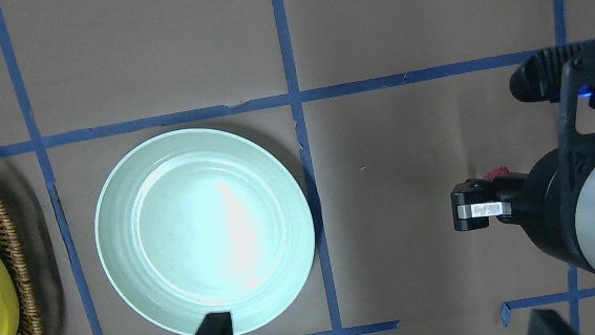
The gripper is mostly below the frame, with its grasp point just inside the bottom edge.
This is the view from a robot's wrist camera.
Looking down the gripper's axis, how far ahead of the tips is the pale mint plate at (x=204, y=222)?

29.5 centimetres

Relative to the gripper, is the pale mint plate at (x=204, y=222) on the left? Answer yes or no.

yes

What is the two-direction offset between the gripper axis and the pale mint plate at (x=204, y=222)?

left: 14.9 centimetres / down: 4.0 centimetres

